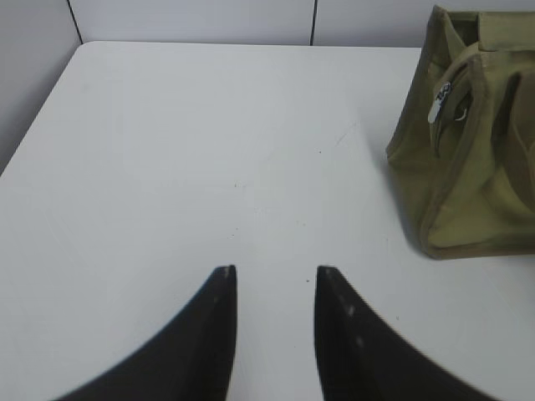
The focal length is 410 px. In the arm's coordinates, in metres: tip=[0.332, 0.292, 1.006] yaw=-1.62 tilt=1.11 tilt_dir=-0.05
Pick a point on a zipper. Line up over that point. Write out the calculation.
Zipper: pixel (440, 99)
Where the gripper would land: below the picture
Error right in the picture ≈ 0.149 m
Error up in the picture ≈ 0.249 m
Picture right, in the arm's axes = (cos(yaw), sin(yaw)) = (cos(-1.62), sin(-1.62)) = (-0.049, -0.999)
Picture up, in the arm's axes = (-sin(yaw), cos(yaw)) = (0.999, -0.049)
Move = error right · picture right + error up · picture up = 0.149 · (-0.049, -0.999) + 0.249 · (0.999, -0.049) = (0.241, -0.161) m
Target = tip + move = (0.332, 0.292) + (0.241, -0.161) = (0.573, 0.131) m
Distance to move = √(0.241² + (-0.161)²) = 0.290 m
Lined up already (within 0.02 m)? 0.290 ≥ 0.02, so no
